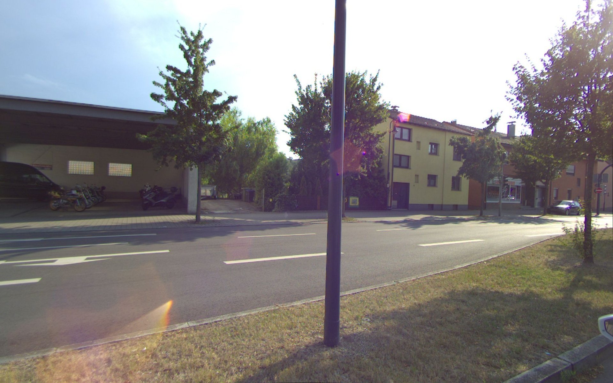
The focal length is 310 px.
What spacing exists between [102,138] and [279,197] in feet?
52.3

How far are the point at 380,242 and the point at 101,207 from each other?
16235mm

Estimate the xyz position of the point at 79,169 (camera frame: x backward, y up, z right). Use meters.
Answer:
(-30.87, 2.26, -22.50)

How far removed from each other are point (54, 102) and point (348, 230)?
46.8 feet

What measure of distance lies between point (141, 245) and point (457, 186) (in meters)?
29.3

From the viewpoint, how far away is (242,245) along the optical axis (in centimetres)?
841

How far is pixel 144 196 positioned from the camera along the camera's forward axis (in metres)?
18.2

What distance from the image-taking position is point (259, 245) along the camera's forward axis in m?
8.24

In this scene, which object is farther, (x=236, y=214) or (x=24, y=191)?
(x=24, y=191)

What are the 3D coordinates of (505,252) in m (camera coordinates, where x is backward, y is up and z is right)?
(-7.62, -1.36, 4.76)

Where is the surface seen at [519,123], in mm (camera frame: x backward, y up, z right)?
(-7604, 1645, 5104)

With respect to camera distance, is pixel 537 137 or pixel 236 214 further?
pixel 236 214

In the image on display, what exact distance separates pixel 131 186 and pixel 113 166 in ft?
22.4

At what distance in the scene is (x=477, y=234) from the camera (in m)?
11.7

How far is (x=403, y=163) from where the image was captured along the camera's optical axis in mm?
27247

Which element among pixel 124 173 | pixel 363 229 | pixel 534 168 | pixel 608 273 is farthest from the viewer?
pixel 124 173

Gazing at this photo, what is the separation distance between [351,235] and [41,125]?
849 inches

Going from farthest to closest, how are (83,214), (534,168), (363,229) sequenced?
(534,168) > (83,214) > (363,229)

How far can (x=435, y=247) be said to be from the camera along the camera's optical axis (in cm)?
866

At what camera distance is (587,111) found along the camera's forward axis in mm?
6183

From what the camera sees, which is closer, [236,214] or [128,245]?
[128,245]

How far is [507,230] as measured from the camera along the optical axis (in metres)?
13.1

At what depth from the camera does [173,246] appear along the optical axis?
7.86m
